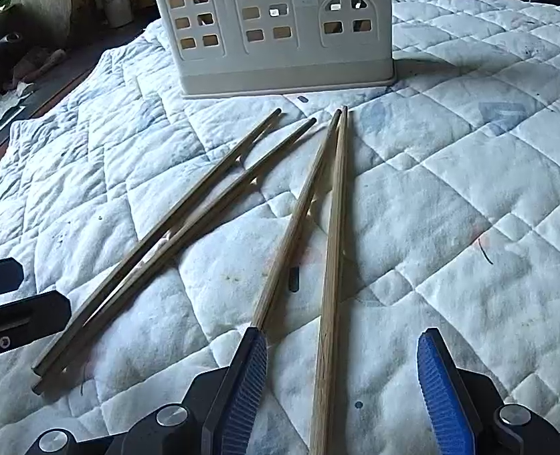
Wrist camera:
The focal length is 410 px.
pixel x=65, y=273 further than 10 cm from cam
yes
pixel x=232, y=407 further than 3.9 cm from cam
yes
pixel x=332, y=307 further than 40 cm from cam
no
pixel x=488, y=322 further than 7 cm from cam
yes
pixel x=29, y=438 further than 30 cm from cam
no
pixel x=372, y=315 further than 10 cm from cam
yes
